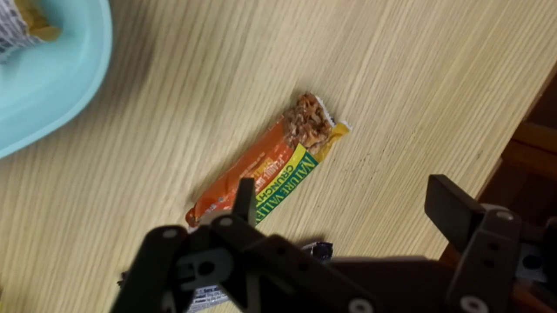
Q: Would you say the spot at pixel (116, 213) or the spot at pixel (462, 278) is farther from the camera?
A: The spot at pixel (116, 213).
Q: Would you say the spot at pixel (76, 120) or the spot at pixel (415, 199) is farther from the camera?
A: The spot at pixel (415, 199).
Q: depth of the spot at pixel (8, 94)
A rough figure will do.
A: About 17 centimetres.
